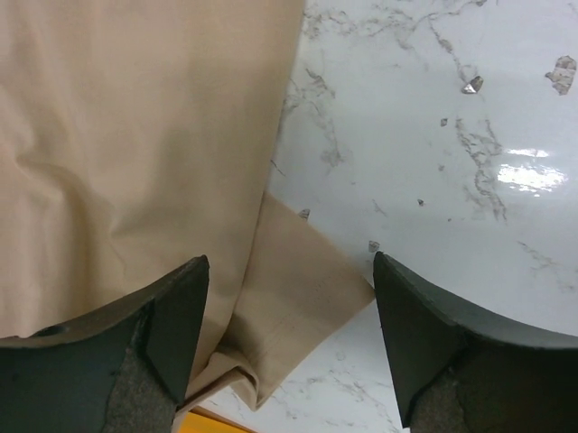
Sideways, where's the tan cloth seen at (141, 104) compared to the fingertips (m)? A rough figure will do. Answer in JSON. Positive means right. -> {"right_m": -0.07}
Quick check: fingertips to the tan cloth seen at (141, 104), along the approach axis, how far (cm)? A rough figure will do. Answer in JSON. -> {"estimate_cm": 7}
